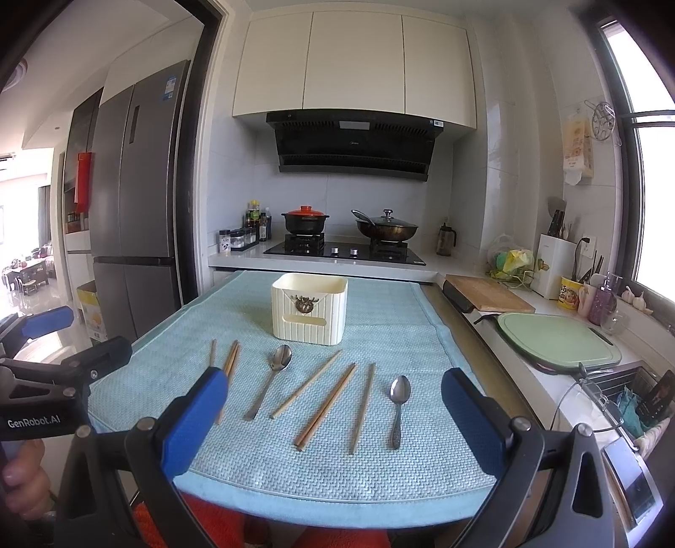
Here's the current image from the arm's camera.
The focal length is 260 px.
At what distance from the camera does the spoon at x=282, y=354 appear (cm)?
Depth: 50 cm.

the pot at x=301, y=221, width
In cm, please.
That'd be about 21 cm.

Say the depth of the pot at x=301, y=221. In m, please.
1.28 m, roughly.

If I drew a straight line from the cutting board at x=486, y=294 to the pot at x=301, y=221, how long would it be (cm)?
93 cm or so.

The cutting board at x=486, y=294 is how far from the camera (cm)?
Estimated at 73 cm.

